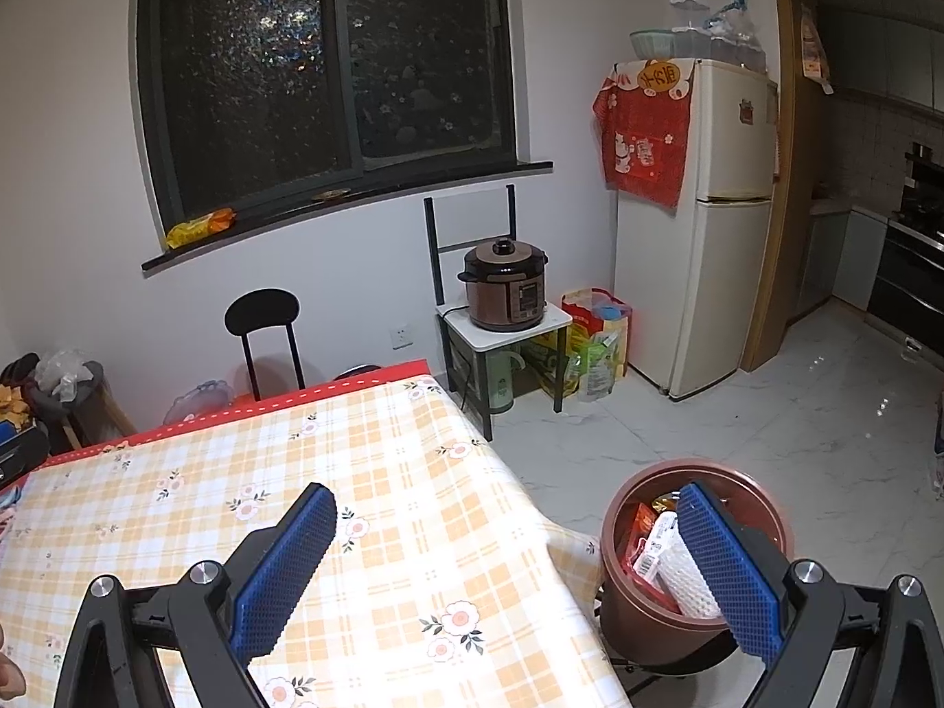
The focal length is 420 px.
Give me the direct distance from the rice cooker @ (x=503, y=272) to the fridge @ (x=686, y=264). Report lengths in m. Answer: 0.69 m.
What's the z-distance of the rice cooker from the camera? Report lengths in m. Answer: 1.31 m.
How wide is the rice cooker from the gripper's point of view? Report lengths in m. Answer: 0.26 m.
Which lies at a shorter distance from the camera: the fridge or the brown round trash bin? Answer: The brown round trash bin.
